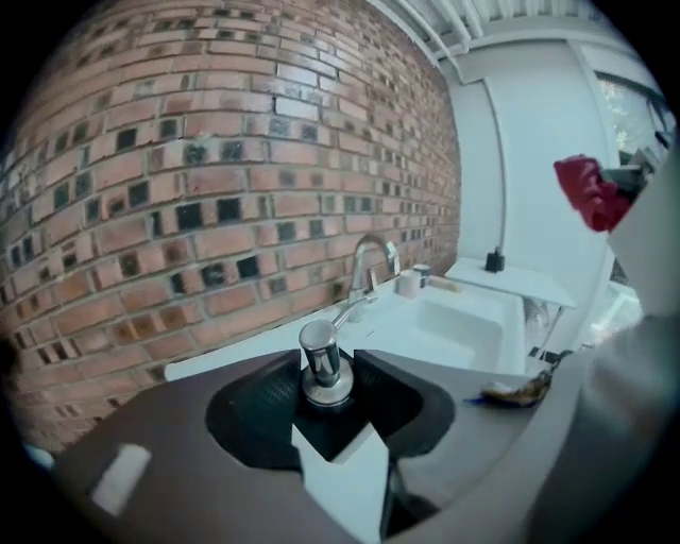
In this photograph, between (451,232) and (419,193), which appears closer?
(419,193)

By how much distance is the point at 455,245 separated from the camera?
121.9 cm

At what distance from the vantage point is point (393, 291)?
2.064ft

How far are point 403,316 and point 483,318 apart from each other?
293 millimetres

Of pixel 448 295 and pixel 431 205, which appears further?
pixel 431 205

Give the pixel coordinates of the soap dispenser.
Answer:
(326, 370)

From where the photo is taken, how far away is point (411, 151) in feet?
1.91

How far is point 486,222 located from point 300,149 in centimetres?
148.3

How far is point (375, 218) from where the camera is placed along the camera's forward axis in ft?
1.72

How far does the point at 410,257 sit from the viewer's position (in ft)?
2.41

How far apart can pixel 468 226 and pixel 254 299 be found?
1605 mm

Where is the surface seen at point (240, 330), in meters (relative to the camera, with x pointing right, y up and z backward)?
(-0.240, -0.142, -0.329)

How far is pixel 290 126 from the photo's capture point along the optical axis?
0.942 feet

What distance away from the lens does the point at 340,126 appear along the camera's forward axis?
1.183ft

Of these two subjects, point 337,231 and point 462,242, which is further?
point 462,242

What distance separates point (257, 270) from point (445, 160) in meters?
1.24

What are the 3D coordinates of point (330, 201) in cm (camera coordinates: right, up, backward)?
(-3.0, 18.5, -40.5)

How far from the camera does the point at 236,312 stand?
31.7 centimetres
